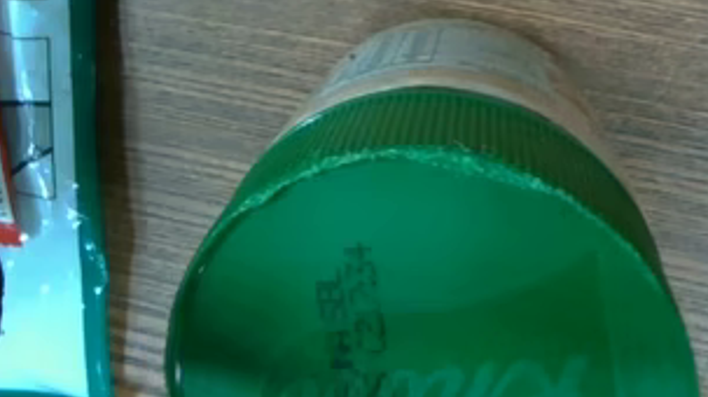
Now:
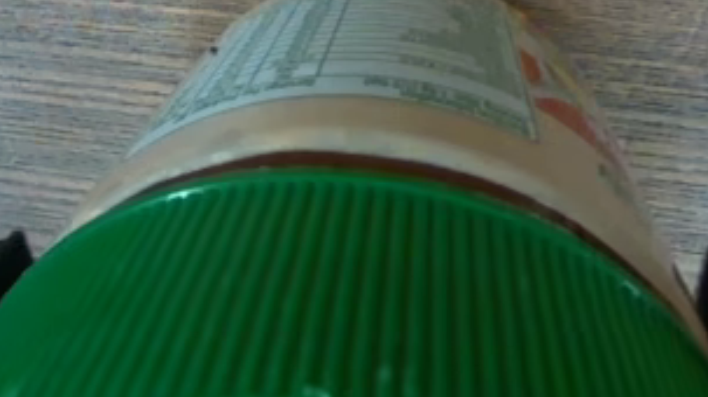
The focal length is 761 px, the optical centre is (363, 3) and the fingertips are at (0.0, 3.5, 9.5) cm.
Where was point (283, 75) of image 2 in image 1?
[411, 59]
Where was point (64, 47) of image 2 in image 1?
[227, 60]
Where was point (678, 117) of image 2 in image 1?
[657, 142]
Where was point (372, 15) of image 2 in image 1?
[457, 38]
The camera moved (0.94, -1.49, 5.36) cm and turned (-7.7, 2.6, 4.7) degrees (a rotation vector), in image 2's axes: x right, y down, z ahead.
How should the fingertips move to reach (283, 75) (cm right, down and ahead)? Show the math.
Same point in image 1: (411, 59)
Lens distortion: small
Corrected for the turn = (411, 59) rotated by (7.7, -2.6, -4.7) degrees = (377, -46)
Parallax in y = -46 - 75 = -121 px
Pixels from centre = -46 - 3 = -49 px
Depth = (focal length × move down - pixels from centre × move ahead) / parallax = (761 × (-1.49) - (-49) × 5.36) / (-121) = (-1133.89 - (-262.64)) / (-121) = -871.25 / (-121) = 7.2 cm
Right of the camera = (x - centre x) × depth / focal length = (283 - 363) × 7.2 / 761 = -0.8 cm
Down from the camera = (y - centre y) × depth / focal length = (75 - 3) × 7.2 / 761 = 0.7 cm
Offset = (right, down, depth) - fingertips = (-0.8, 0.7, 7.2) - (0.0, 3.5, 9.5) = (-0.8, -2.8, -2.3) cm
Would the fingertips close on that exact spot? no
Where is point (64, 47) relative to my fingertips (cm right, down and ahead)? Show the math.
Same point in image 1: (227, 60)
Lens distortion: small
Corrected for the turn = (227, 60) rotated by (7.7, -2.6, -4.7) degrees = (192, -30)
Parallax in x = 192 - 64 = 128 px
Pixels from centre = 192 - 363 = -171 px
Depth = (focal length × move right - pixels from centre × move ahead) / parallax = (761 × 0.94 - (-171) × 5.36) / 128 = (715.34 - (-916.56)) / 128 = 1631.9 / 128 = 12.7 cm
Right of the camera = (x - centre x) × depth / focal length = (64 - 363) × 12.7 / 761 = -5.0 cm
Down from the camera = (y - centre y) × depth / focal length = (47 - 3) × 12.7 / 761 = 0.7 cm
Offset = (right, down, depth) - fingertips = (-5.0, 0.7, 12.7) - (0.0, 3.5, 9.5) = (-5.0, -2.8, 3.2) cm
Would the fingertips close on that exact spot? no
